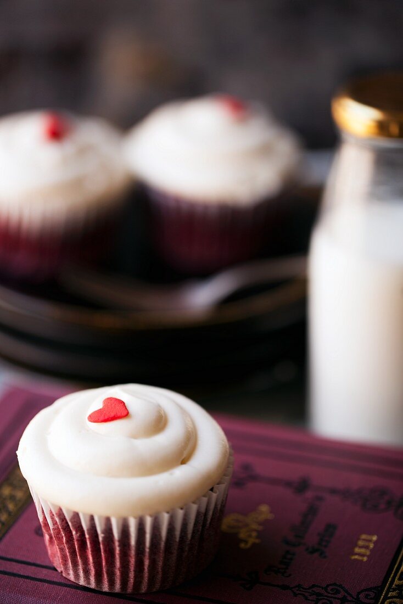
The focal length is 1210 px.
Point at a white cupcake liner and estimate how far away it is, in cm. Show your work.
Position in the image: (134, 543)
Edges: (48, 551), (218, 532)
Size in pixels = √((218 − 48)² + (551 − 532)²) = 171 px
True size ≈ 5.7 cm
Depth = focal length × true size / size in pixels = 1210 × 5.7 / 171 = 40.3 cm
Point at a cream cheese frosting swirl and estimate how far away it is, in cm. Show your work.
Position in the image: (124, 453)
Edges: (18, 454), (227, 449)
Size in pixels = √((227 − 18)² + (454 − 449)²) = 209 px
True size ≈ 6.9 cm
Depth = focal length × true size / size in pixels = 1210 × 6.9 / 209 = 39.9 cm
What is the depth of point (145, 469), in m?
0.393
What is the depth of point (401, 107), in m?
0.489
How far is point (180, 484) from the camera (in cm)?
39.2
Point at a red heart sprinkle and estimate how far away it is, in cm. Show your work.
Position in the image: (108, 410)
Edges: (88, 419), (125, 404)
Size in pixels = √((125 − 88)² + (419 − 404)²) = 40 px
True size ≈ 1.3 cm
Depth = focal length × true size / size in pixels = 1210 × 1.3 / 40 = 39.3 cm
